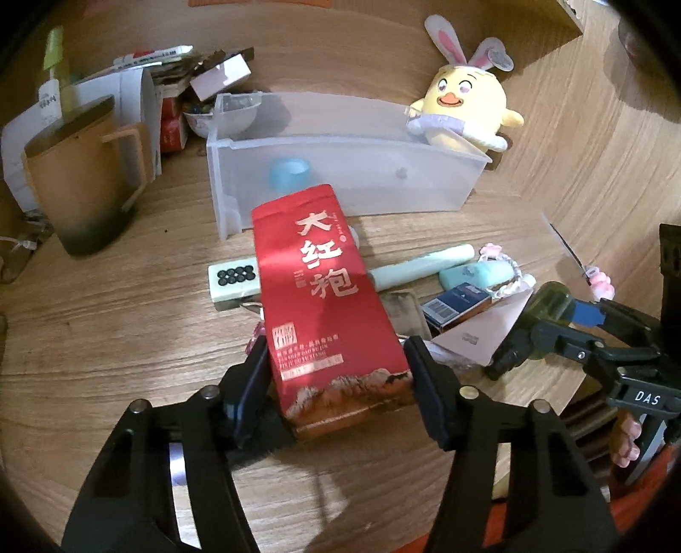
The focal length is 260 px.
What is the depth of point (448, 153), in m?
0.20
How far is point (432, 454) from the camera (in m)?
0.11
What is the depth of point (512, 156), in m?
0.37
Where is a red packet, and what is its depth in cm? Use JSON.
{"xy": [339, 363], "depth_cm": 9.5}
